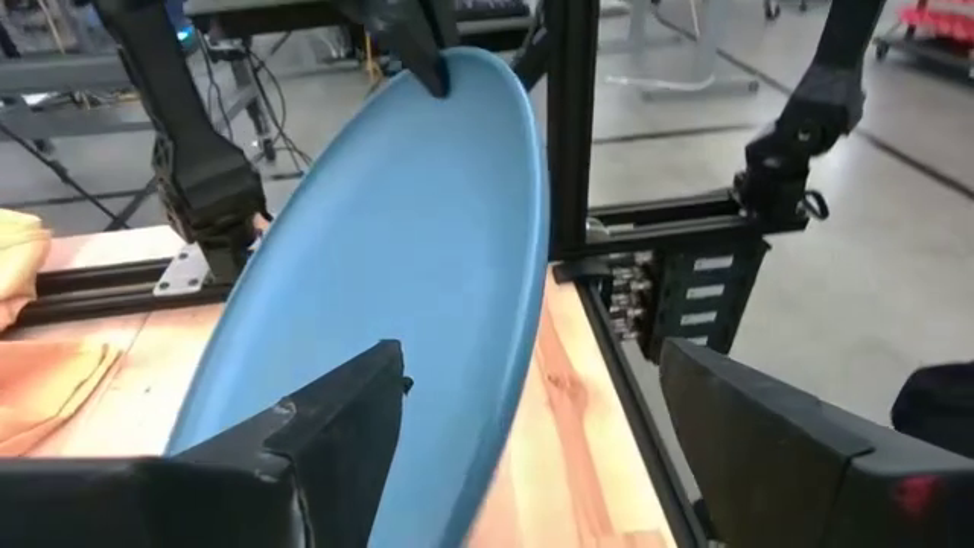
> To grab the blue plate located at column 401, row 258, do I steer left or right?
left
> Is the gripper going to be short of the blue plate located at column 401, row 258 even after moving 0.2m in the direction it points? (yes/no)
No.
